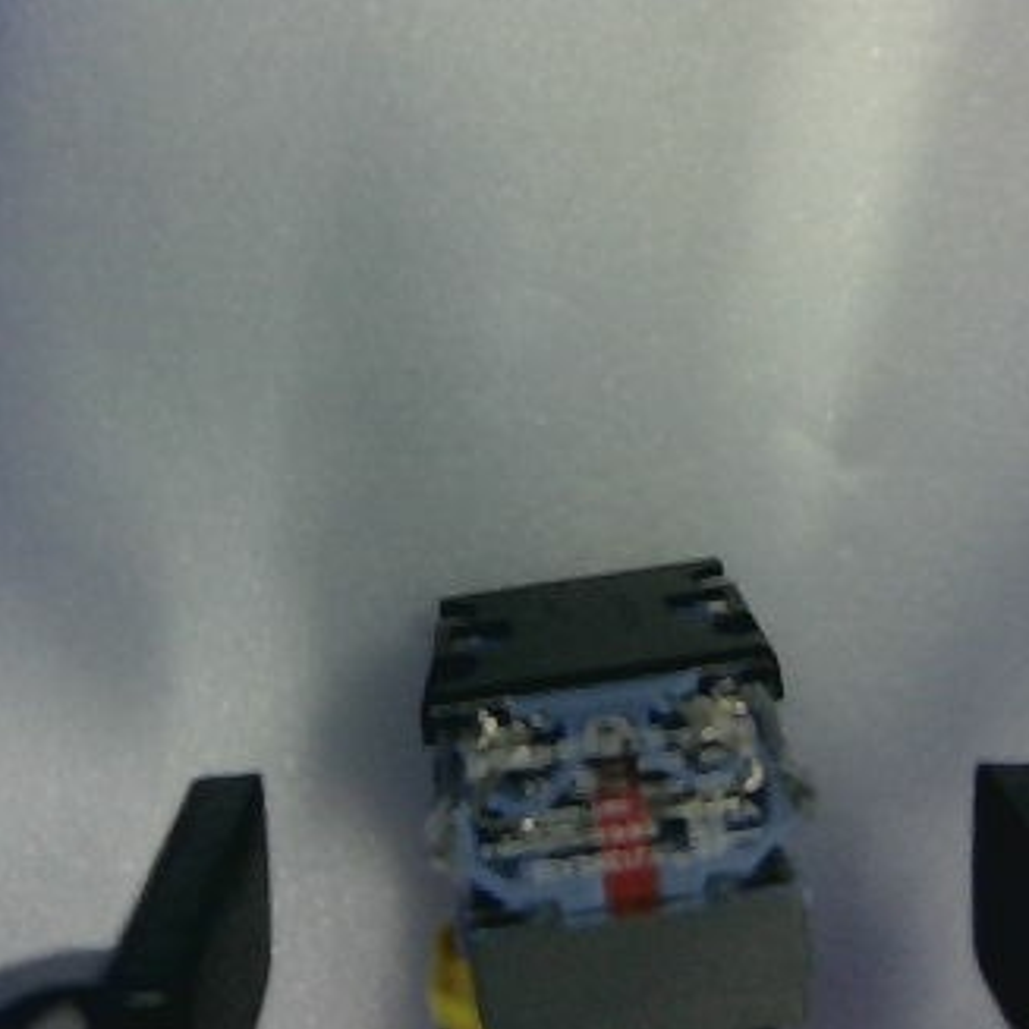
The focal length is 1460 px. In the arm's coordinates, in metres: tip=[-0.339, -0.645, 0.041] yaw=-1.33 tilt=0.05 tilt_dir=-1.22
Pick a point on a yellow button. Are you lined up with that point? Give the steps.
Yellow button: pixel (612, 866)
Going straight down, the gripper lands at: (615, 829)
Gap right in the picture ≈ -0.002 m
Gap up in the picture ≈ 0.007 m (as if seen from straight overhead; perspective puts the point's pixel below the landing spot)
Picture right, in the arm's axes = (cos(yaw), sin(yaw)) = (cos(-1.33), sin(-1.33)) = (0.238, -0.971)
Picture up, in the arm's axes = (-sin(yaw), cos(yaw)) = (0.971, 0.238)
Move = gap right × picture right + gap up × picture up = -0.002 × (0.238, -0.971) + 0.007 × (0.971, 0.238) = (0.006, 0.004) m
New position = tip + move = (-0.339, -0.645) + (0.006, 0.004) = (-0.333, -0.641) m
Distance to move = √(0.006² + 0.004²) = 0.007 m
Lined up (within 0.02 m)? 0.007 < 0.02, so yes
